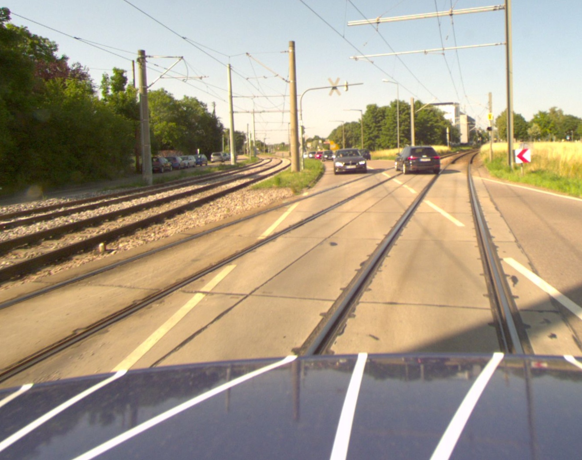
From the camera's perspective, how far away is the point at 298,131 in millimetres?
21981

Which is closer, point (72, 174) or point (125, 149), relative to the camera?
point (72, 174)

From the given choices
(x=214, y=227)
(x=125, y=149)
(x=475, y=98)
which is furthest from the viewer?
(x=475, y=98)

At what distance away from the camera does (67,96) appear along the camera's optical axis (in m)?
27.1

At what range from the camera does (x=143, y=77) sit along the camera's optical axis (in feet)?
73.0

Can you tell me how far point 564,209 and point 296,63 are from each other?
17203 millimetres

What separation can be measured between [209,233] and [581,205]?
8076 mm

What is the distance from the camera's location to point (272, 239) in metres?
7.70

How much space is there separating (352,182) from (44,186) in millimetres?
17909

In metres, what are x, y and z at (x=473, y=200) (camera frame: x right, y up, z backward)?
(5.04, 0.75, -10.34)

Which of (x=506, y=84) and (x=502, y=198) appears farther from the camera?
(x=506, y=84)

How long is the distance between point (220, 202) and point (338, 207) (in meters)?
5.05

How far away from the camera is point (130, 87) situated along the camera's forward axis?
35990mm

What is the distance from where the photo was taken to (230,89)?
141 ft

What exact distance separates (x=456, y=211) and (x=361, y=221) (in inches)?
92.9

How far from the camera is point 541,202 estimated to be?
889 cm

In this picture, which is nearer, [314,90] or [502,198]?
[502,198]

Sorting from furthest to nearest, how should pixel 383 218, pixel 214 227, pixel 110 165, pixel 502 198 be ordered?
pixel 110 165 > pixel 502 198 > pixel 214 227 > pixel 383 218

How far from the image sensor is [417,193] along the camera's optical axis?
12.1 metres

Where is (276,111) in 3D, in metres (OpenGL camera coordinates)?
(-1.42, 12.90, -43.33)

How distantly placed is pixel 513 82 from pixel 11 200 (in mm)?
23013

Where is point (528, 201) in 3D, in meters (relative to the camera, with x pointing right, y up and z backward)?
(5.86, 0.61, -9.07)

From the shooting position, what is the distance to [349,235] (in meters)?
7.49
